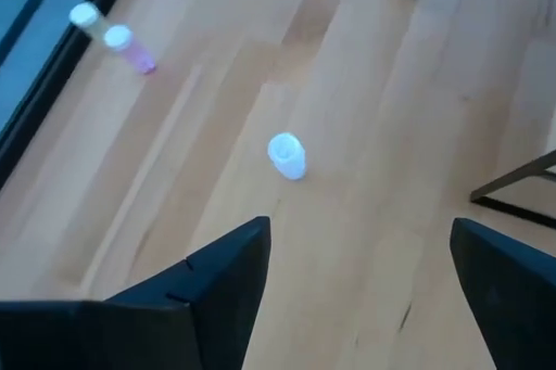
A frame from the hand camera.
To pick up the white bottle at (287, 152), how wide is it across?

32 mm wide.

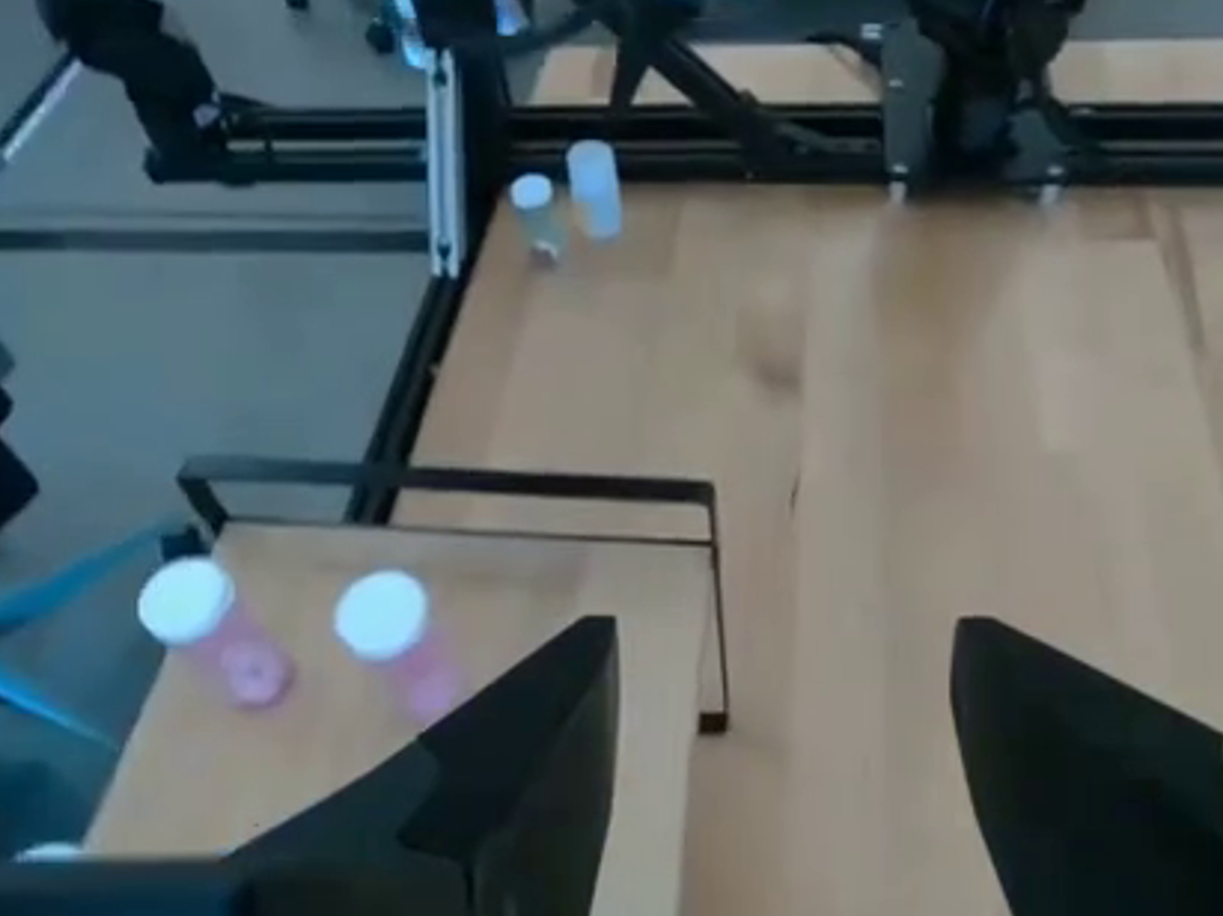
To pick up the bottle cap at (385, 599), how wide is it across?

28 mm wide.

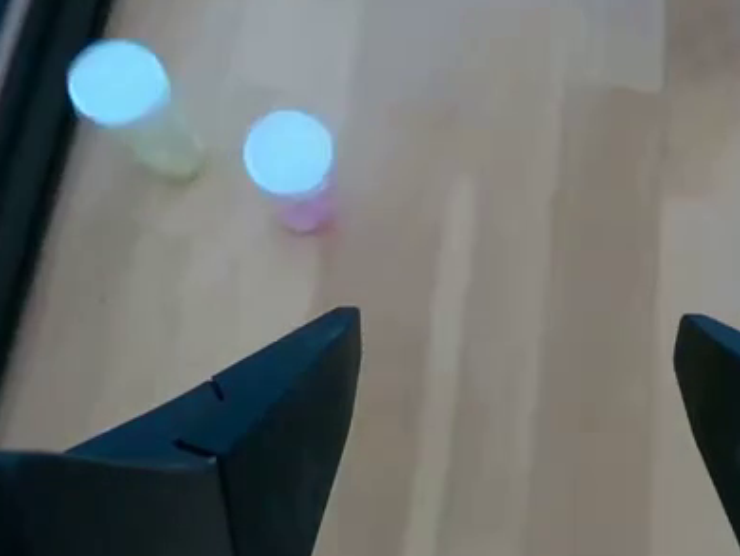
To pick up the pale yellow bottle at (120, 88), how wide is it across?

24 mm wide.

